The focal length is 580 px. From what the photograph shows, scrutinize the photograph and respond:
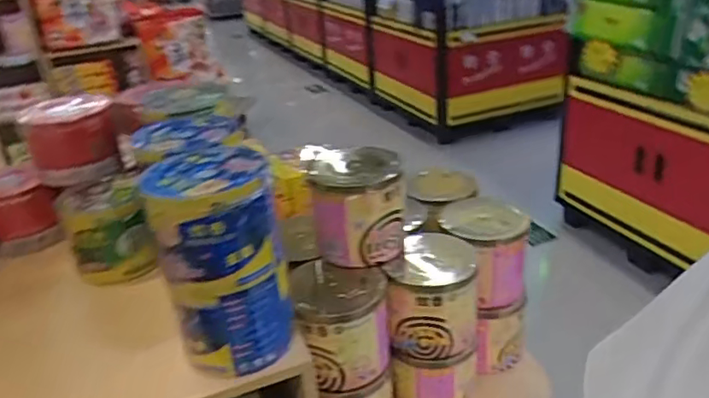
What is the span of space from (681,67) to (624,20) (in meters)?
0.263

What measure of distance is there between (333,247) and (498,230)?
0.255 meters

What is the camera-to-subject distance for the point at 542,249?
8.773ft

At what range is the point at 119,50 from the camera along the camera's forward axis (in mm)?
2561

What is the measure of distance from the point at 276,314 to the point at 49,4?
2384mm

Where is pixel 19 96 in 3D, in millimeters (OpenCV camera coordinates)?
(-1405, -431, 2425)

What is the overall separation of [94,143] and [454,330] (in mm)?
630

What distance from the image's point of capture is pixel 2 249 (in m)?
0.932

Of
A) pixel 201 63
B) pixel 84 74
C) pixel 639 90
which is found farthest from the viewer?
pixel 201 63

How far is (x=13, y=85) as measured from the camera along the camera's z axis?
2359mm

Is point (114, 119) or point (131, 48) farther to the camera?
point (131, 48)

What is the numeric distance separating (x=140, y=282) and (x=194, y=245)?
1.123ft

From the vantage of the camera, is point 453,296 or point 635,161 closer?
point 453,296

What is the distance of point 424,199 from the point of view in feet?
3.218

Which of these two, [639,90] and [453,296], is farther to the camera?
[639,90]

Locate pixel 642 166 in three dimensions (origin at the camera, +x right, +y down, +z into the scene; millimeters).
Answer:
(1135, -126, 2279)

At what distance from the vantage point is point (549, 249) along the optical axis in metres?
2.668

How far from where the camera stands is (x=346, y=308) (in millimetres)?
742

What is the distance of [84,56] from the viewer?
96.29 inches

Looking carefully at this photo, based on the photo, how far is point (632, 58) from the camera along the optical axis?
217.3cm

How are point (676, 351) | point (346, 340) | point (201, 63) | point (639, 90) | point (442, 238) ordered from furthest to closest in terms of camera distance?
point (201, 63)
point (639, 90)
point (442, 238)
point (346, 340)
point (676, 351)

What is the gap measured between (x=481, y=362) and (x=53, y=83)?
230.6 centimetres

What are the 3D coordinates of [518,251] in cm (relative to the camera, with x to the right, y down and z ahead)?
(24.8, 7.9, 87.3)
